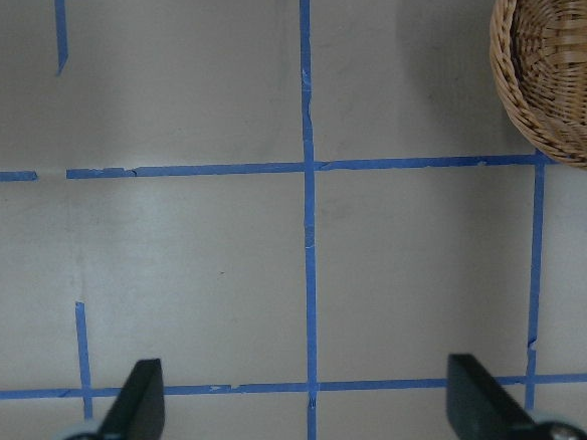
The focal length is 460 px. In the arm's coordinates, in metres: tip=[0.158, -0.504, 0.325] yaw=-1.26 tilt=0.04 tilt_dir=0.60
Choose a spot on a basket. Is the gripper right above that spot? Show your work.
Basket: pixel (539, 22)
Spot straight below the gripper: (284, 238)
Offset right in the image ≈ 0.248 m
Offset up in the image ≈ 0.209 m
Image right, in the arm's axes = (cos(yaw), sin(yaw)) = (cos(-1.26), sin(-1.26)) = (0.306, -0.952)
Image up, in the arm's axes = (-sin(yaw), cos(yaw)) = (0.952, 0.306)
Move = offset right * image right + offset up * image up = 0.248 * (0.306, -0.952) + 0.209 * (0.952, 0.306) = (0.275, -0.172) m
Goal = tip + move = (0.158, -0.504) + (0.275, -0.172) = (0.433, -0.676) m
Length of the move = sqrt(0.275^2 + (-0.172)^2) = 0.324 m
Lined up (within 0.02 m)? 0.324 >= 0.02, so no
